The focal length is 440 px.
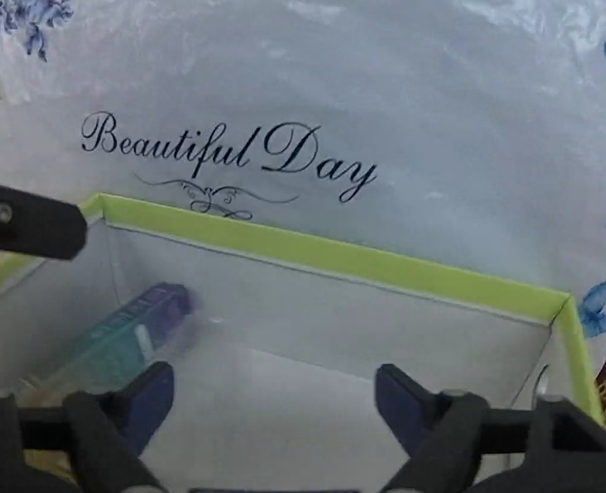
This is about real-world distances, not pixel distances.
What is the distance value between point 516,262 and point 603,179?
5.5 centimetres

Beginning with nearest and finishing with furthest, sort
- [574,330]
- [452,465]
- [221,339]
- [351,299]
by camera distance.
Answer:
[452,465], [574,330], [351,299], [221,339]

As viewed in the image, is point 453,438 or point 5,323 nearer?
point 453,438

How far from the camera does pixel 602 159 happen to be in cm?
15.1

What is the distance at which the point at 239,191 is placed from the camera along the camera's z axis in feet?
0.660

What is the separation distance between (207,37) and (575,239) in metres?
0.179

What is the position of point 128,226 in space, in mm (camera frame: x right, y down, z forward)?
(-93, -12, 226)

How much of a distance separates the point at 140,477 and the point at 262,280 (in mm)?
162

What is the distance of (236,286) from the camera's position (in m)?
0.228

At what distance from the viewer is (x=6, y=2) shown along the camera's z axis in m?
0.177

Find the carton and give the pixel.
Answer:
(128, 332)

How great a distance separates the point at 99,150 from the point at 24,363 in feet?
0.377

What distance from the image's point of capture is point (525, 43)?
14.1 centimetres

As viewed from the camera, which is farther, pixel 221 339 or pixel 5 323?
pixel 221 339

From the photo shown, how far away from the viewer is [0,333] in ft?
0.562

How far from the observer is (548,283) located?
0.599ft

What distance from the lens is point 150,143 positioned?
0.200 meters

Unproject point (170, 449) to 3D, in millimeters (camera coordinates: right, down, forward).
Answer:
(-65, 99, 196)
